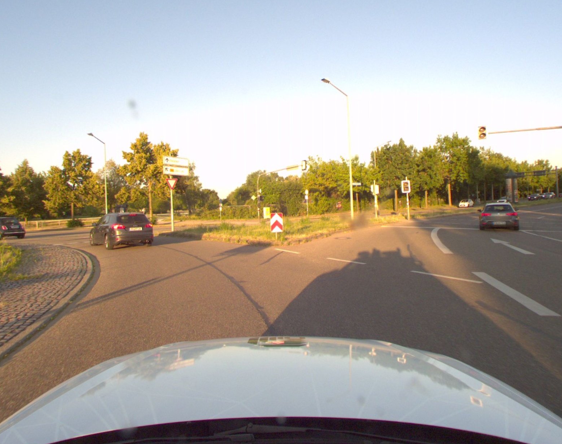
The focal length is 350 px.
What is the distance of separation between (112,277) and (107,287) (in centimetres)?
107

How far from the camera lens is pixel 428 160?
2367 inches

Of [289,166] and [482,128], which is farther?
[289,166]

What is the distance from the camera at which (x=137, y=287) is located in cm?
686

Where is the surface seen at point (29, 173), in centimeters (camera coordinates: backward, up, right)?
(-4817, 675, -3544)

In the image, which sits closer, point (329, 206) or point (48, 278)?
point (48, 278)

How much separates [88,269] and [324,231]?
11.1 m

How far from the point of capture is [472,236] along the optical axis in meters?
15.1

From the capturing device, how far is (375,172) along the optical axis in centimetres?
4860

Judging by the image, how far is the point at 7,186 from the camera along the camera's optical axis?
137 ft

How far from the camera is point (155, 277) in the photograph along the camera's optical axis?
7883mm

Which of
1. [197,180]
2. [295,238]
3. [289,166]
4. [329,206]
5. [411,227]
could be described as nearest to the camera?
[295,238]

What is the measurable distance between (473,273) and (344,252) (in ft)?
14.3

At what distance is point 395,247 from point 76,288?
955 centimetres

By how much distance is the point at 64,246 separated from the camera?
53.1ft

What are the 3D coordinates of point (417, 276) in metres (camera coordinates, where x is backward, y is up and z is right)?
(-7.31, -1.08, 2.77)

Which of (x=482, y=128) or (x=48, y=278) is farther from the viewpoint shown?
(x=482, y=128)

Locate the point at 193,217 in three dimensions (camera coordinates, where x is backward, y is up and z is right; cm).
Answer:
(-5171, 67, -1294)

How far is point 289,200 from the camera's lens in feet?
161

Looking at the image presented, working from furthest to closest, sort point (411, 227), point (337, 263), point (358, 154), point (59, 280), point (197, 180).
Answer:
point (197, 180)
point (358, 154)
point (411, 227)
point (337, 263)
point (59, 280)

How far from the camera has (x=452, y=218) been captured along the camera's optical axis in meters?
28.2

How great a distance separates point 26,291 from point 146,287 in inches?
82.2

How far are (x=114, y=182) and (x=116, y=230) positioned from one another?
129 feet
